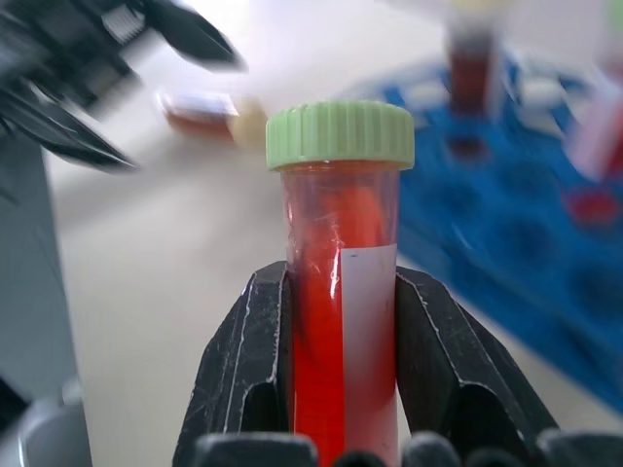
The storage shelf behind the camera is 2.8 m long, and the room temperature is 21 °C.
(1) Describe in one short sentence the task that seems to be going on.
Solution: A robot gripper is handling capped tubes near a rack.
(2) Compute the depth of the spot at (55, 125) in camera coordinates. (Unit: cm)
Solution: 18.1
(3) What's the distance from my viewpoint to the tube near (342, 291) in cm?
Solution: 7.7
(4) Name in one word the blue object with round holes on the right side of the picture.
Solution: Rack
(5) Report the depth value at the spot at (295, 363). (Unit: cm)
Solution: 8.3
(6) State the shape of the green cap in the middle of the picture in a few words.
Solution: Short, round cylinder with ridged sides
(7) Quick check: how far is the spot at (295, 363) from the tube near (342, 291) in cm?
Solution: 2.0
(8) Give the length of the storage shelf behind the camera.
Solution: 2.8 m
